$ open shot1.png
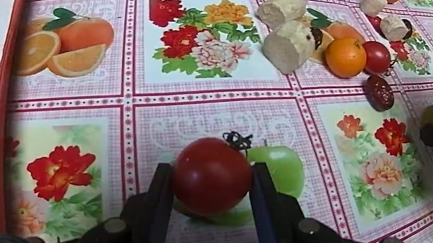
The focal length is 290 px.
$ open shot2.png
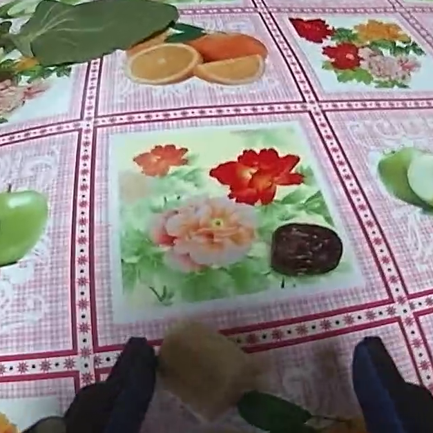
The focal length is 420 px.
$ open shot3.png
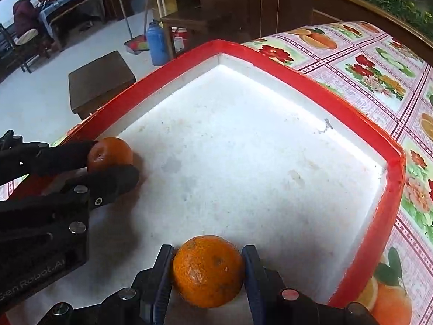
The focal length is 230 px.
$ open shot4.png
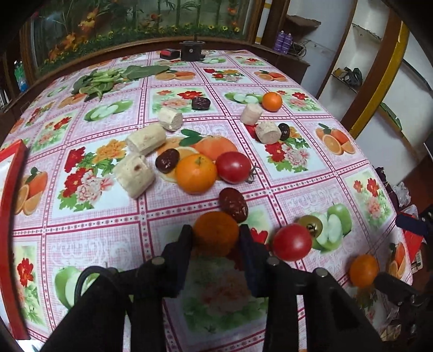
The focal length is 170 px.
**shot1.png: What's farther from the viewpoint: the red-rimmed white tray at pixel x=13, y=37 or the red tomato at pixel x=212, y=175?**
the red-rimmed white tray

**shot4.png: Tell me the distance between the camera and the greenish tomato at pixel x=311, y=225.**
4.9 inches

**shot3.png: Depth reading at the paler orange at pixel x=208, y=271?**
3.7 inches

